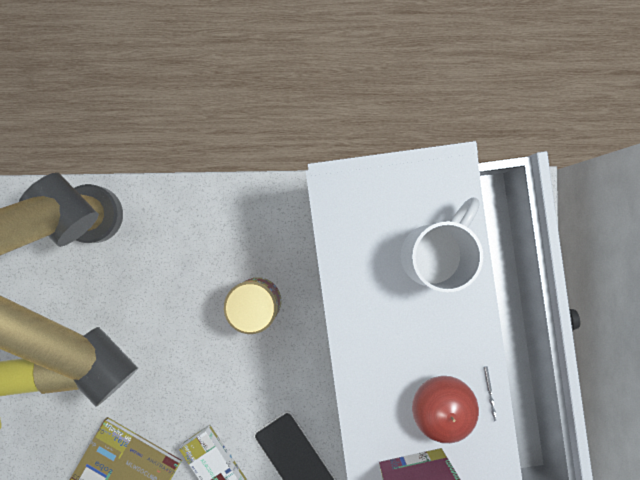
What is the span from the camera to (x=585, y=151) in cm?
187.5

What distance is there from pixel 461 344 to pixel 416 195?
17.5 cm

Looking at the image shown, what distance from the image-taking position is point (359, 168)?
2.225ft

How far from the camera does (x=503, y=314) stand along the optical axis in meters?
0.800

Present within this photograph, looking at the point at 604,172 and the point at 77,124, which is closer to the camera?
the point at 604,172

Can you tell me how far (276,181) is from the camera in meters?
0.944

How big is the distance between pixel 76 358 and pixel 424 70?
1.473 metres

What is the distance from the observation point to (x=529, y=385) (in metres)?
0.800

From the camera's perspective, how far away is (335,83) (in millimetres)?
1876

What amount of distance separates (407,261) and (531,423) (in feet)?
1.110

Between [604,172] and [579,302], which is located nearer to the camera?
[604,172]

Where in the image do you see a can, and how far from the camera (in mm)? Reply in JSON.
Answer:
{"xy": [252, 305], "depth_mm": 833}

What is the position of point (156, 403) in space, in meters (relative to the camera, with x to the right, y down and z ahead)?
(-0.256, 0.256, 0.941)

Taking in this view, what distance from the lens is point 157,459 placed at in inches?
36.43

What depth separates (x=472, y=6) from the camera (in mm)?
1878

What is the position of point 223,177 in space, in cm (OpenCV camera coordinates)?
(-15.1, -9.8, 94.4)

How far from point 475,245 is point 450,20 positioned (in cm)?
147.5
